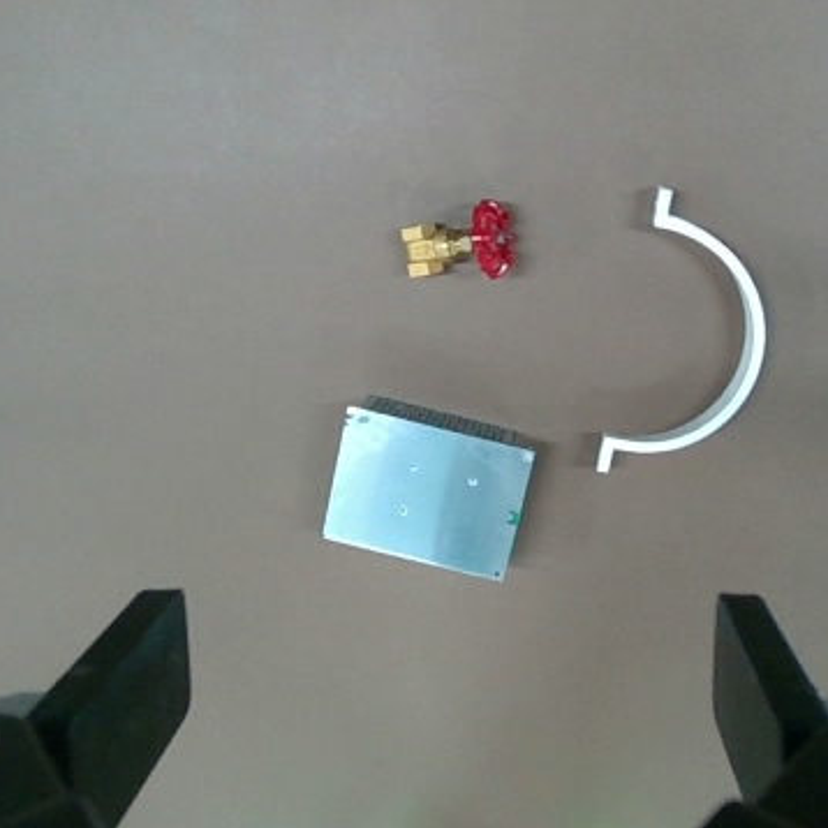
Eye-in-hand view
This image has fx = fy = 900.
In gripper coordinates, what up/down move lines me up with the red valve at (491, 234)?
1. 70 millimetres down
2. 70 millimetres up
2.

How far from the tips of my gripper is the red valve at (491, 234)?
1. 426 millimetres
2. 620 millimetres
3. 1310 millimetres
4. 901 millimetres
1.

